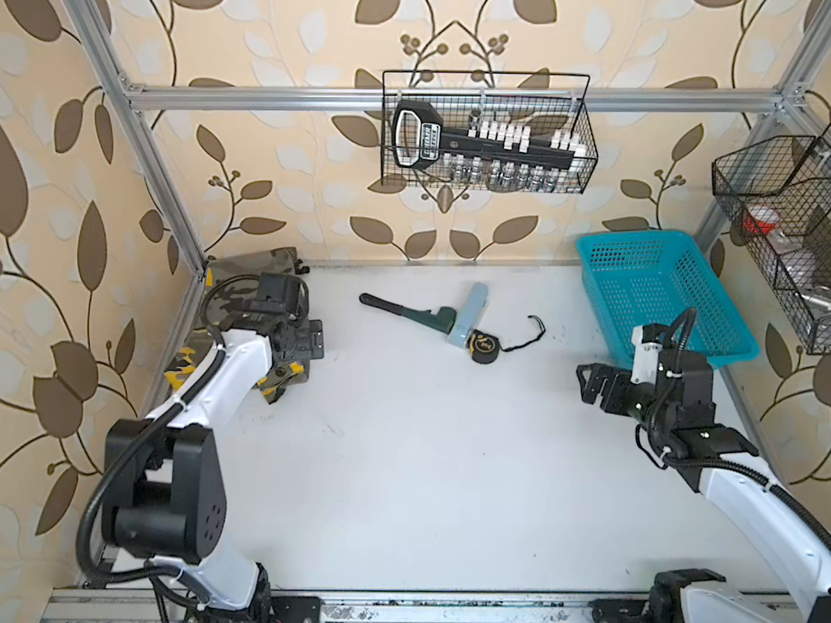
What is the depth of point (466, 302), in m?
1.106
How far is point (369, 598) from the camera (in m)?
0.785
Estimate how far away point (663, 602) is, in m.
0.665
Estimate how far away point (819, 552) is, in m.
0.458
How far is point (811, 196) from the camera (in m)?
0.845
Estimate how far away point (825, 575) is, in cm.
43.7
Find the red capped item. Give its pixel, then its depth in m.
(762, 219), 0.821 m
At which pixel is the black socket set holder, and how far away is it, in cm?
(420, 139), 86.6 cm
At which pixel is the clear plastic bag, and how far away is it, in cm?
(798, 267), 81.5 cm
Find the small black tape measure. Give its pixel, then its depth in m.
(483, 348), 1.039 m
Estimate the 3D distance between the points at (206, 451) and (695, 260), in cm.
105.5
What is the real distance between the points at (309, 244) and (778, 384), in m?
1.017
